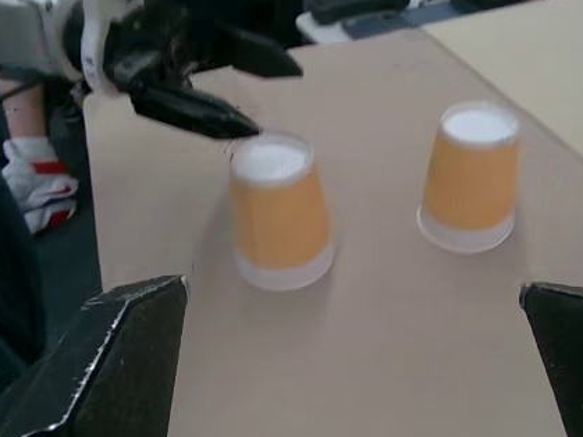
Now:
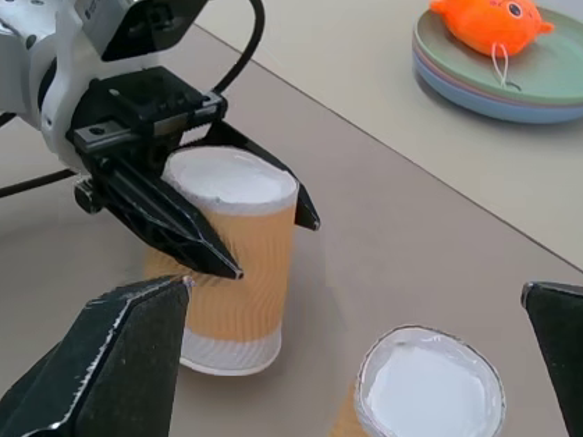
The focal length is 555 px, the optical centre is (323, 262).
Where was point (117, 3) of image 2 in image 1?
moved
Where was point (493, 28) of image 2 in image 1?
out of view
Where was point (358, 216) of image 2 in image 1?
out of view
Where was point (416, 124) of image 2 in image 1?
out of view
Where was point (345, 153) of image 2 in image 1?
out of view
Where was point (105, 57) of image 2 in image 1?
moved
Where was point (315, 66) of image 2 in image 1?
[573, 110]
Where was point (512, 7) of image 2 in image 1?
out of view
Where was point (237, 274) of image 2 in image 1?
moved
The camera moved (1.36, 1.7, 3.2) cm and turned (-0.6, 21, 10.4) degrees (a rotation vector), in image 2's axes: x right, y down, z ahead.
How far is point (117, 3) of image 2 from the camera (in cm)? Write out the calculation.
Same point in image 1: it moved, so can't triangulate
Estimated depth ≈ 20.8 cm
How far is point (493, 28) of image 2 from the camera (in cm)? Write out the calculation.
Same point in image 1: out of view, so can't triangulate
Estimated depth ≈ 49.7 cm
